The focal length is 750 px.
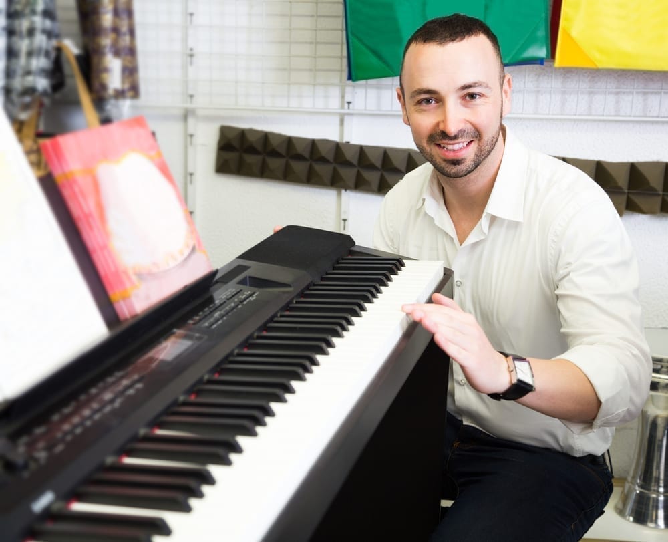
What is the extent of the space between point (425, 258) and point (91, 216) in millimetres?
1042

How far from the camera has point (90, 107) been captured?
26.0 inches

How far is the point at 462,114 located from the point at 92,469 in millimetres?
1106

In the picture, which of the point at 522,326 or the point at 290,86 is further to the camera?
the point at 290,86

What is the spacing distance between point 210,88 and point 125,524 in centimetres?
196

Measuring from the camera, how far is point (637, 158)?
2238 millimetres

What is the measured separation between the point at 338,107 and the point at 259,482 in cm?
189

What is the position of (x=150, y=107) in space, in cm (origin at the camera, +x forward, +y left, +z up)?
(77, 19, 17)

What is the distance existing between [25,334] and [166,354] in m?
0.18

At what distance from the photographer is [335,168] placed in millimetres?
2371

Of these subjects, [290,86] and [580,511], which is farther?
[290,86]

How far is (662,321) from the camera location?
2.30 m

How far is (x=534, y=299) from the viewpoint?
56.7 inches

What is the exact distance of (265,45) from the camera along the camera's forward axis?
2.30 metres

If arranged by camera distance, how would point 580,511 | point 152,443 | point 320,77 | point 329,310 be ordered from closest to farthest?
point 152,443
point 329,310
point 580,511
point 320,77

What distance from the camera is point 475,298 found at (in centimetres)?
151

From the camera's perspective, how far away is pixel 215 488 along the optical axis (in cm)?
57

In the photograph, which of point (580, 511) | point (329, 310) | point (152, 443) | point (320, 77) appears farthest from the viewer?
point (320, 77)

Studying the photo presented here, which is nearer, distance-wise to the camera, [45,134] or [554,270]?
[45,134]

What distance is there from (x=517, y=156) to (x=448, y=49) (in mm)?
249

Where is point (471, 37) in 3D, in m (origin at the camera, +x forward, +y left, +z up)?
(1.47, -0.27, 0.45)

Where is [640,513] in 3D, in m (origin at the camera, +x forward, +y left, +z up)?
(2.08, -0.85, -0.67)

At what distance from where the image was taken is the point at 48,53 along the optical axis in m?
0.61
